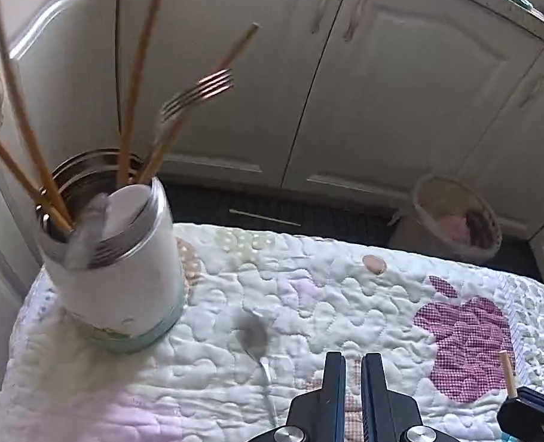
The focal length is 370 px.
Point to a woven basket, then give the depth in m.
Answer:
(460,222), 0.918 m

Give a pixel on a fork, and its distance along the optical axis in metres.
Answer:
(196,93), 0.190 metres

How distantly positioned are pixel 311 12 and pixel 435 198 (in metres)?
0.589

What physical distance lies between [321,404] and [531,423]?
108 mm

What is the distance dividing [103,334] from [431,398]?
0.282 metres

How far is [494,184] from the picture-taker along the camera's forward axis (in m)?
0.951

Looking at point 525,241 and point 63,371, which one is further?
point 525,241

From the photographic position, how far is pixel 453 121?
81.4 centimetres

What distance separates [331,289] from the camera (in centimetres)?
33.3

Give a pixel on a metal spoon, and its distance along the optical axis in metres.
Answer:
(259, 359), 0.282 metres

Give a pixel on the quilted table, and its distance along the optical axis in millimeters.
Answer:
(128, 425), 232 millimeters

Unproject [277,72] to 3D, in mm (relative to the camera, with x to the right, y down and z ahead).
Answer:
(0, -330, 773)

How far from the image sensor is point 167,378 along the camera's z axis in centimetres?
26.2

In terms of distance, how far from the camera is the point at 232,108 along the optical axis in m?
0.858

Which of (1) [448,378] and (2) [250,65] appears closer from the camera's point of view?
(1) [448,378]

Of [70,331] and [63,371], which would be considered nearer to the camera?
[63,371]

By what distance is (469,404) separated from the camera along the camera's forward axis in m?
0.276

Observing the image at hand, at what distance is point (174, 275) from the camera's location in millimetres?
269

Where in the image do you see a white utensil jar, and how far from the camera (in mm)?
(122, 270), 205 mm

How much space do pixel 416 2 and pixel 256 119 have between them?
0.456 metres

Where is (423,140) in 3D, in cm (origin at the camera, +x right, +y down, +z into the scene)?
(37.6, -21.7, 87.3)

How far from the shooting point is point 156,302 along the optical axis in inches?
9.97
